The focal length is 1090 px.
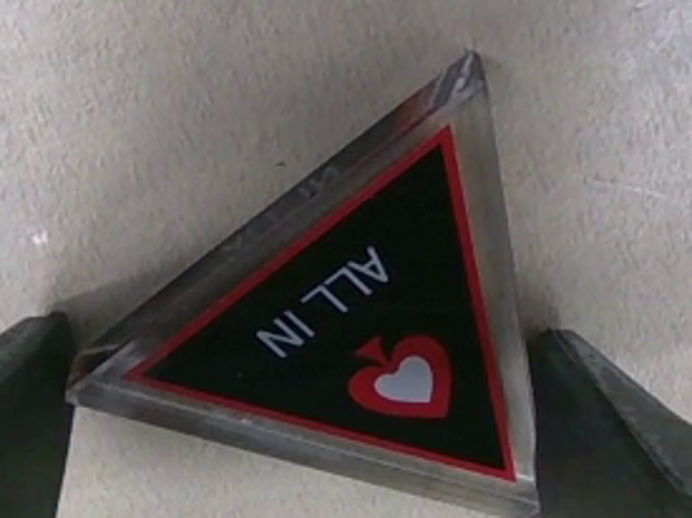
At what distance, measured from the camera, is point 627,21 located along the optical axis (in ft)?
0.417

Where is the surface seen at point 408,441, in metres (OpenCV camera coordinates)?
(0.009, 0.025, 0.152)

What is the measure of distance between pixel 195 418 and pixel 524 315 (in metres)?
0.048

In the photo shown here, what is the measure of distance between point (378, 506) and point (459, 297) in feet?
0.147

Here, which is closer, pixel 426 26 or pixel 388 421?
pixel 426 26

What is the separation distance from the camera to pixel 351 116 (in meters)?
0.134

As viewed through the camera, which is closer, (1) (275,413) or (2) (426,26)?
(2) (426,26)

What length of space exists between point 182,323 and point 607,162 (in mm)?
59

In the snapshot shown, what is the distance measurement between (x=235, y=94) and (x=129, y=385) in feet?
0.144

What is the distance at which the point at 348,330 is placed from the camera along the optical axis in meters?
0.144

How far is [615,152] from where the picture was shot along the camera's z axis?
0.449ft

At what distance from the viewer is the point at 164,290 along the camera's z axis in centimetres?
14.7

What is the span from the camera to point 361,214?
13.6cm

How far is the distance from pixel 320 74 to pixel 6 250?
1.95 inches

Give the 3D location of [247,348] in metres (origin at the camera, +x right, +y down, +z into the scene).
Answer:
(-0.013, 0.012, 0.146)

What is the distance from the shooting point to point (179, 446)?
0.164 meters

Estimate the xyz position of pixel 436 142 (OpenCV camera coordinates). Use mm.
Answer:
(11, -14, 131)

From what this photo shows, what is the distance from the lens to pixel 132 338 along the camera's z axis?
14.8 cm

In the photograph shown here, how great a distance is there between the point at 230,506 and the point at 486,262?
0.060 m

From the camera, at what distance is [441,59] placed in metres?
0.130
